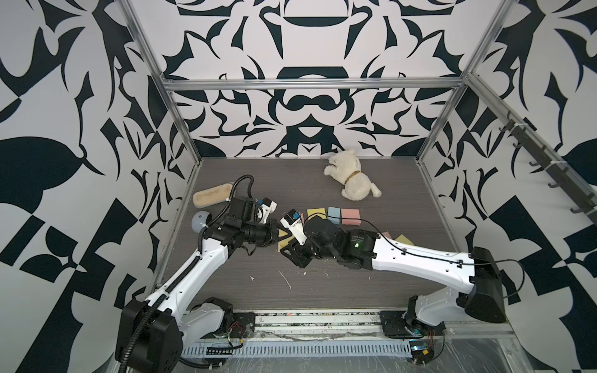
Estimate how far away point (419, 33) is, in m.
0.822
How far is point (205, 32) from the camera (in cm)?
80.8
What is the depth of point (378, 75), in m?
0.937
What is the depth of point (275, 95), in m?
0.998
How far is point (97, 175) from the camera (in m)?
0.661
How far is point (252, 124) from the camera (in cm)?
110.3
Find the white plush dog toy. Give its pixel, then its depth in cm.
(345, 167), 105.4 cm
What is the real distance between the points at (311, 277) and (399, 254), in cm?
44.5
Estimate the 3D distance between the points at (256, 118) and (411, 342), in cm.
102.1
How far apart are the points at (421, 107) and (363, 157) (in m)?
0.355
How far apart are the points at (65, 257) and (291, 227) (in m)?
0.542
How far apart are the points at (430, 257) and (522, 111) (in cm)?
60.6
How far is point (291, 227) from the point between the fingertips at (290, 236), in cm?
14.3
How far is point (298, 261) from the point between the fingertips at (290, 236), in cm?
16.0
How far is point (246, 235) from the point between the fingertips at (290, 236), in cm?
16.3
